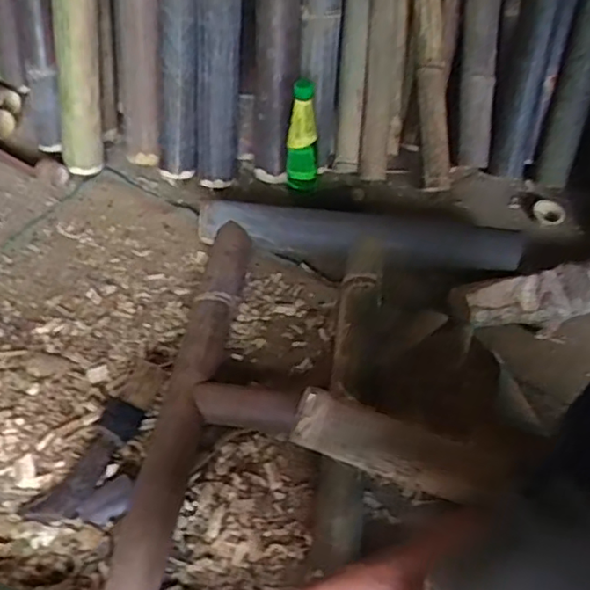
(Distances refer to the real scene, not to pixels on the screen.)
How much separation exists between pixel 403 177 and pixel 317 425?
617 mm

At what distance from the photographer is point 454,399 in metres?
0.843

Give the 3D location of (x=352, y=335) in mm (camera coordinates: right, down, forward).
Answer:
(77, 55, 846)

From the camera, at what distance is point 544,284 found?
913 mm

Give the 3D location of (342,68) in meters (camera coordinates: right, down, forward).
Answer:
(0.082, -0.390, 1.076)

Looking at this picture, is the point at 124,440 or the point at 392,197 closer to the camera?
the point at 124,440

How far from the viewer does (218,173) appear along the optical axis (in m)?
1.094

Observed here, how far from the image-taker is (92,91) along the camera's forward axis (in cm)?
102.5

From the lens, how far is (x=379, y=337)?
874mm

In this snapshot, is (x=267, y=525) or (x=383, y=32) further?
(x=383, y=32)

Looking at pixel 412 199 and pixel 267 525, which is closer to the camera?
pixel 267 525

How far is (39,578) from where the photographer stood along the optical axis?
2.296 ft

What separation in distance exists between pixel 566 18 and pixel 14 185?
0.989 meters

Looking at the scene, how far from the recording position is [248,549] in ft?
2.382

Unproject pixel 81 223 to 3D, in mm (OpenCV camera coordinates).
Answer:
(-360, -120, 1053)

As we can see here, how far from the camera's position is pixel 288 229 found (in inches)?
38.48

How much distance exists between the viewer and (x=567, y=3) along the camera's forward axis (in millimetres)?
1063

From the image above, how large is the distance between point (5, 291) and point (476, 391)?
0.711m

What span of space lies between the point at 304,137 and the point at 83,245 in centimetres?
40.1

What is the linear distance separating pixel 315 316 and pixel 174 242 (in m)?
0.277

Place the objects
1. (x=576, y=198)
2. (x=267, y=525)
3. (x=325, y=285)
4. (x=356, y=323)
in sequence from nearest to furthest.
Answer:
(x=267, y=525)
(x=356, y=323)
(x=325, y=285)
(x=576, y=198)

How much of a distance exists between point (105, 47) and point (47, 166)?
228mm

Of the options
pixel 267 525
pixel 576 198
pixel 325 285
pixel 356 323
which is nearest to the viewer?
pixel 267 525
